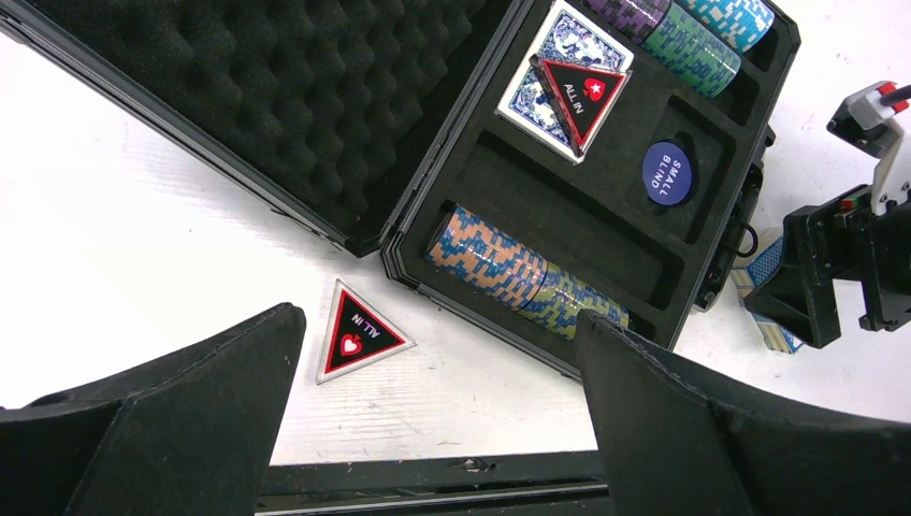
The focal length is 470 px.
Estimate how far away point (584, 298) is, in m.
0.29
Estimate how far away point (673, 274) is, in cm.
33.4
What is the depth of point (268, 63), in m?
0.20
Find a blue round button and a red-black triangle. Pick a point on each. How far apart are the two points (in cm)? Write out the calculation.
Blue round button: pixel (665, 163), depth ≈ 34.8 cm
Red-black triangle: pixel (365, 338), depth ≈ 31.5 cm
Gap in the image plane ≈ 25.2 cm
Depth gap = 34.8 − 31.5 = 3.3 cm
Total distance = √(gap in the image plane² + depth gap²) = √(25.2² + 3.3²) = 25.4 cm
